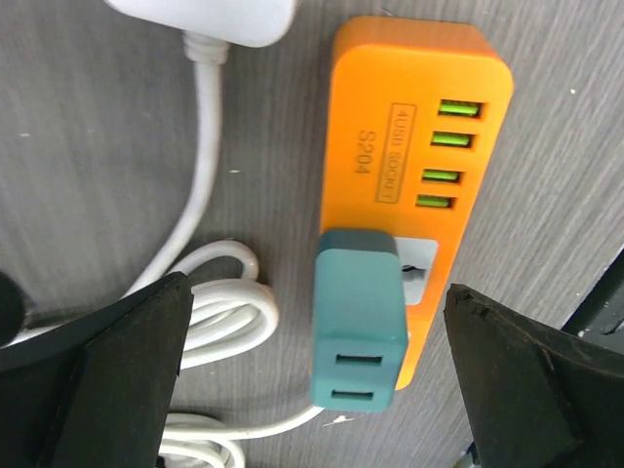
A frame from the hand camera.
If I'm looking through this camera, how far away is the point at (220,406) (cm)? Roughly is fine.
28 cm
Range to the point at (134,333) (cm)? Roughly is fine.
10 cm
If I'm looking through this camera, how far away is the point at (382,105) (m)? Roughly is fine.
0.11 m
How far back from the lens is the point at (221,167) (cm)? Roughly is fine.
17 cm
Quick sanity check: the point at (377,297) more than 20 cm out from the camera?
No
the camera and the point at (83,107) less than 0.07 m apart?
No
